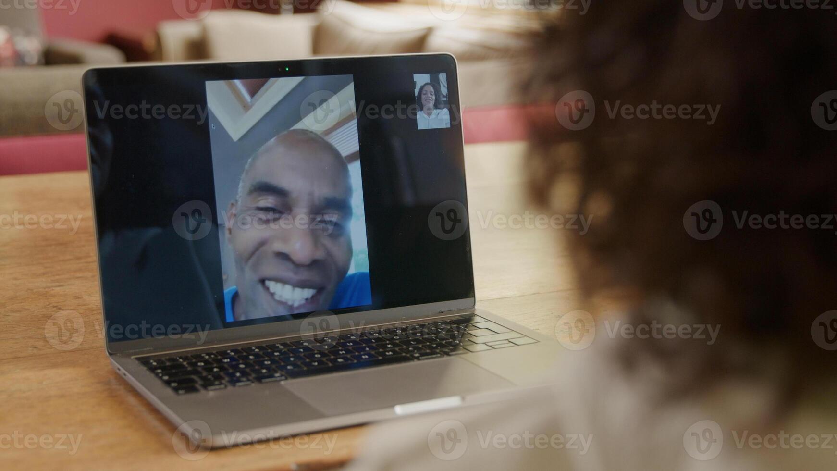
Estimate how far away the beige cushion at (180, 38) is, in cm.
535.5
